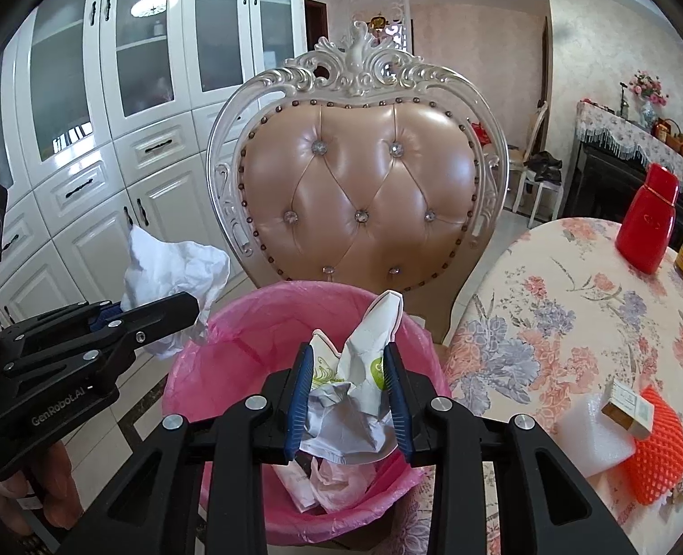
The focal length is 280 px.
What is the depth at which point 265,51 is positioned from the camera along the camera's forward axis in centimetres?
106.5

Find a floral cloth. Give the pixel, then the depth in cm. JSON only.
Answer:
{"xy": [547, 311], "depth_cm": 28.6}

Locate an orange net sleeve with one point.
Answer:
(660, 450)

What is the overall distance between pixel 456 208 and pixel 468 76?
3.717m

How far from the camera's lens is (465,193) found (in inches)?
17.33

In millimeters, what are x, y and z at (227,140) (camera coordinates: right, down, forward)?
(-203, -244, 422)

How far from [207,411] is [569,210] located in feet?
8.451

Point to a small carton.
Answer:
[628,409]

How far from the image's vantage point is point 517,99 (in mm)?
2467

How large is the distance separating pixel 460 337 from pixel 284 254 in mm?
351

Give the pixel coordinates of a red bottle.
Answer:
[649,225]

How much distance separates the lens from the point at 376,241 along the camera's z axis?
47.6cm

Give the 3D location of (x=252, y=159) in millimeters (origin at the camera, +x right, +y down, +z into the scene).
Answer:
(-151, -201, 424)

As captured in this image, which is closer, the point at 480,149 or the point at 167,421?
the point at 167,421

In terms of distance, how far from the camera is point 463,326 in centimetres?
28.9

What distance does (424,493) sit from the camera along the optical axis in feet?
0.518

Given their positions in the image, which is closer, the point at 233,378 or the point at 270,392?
the point at 270,392

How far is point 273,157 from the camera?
42.0 centimetres

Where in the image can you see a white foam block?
(597, 436)

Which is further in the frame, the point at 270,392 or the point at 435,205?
the point at 435,205

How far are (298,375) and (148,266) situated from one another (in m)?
0.099

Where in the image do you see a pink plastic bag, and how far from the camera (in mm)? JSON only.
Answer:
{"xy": [237, 328], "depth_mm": 280}

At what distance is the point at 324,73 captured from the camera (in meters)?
0.397
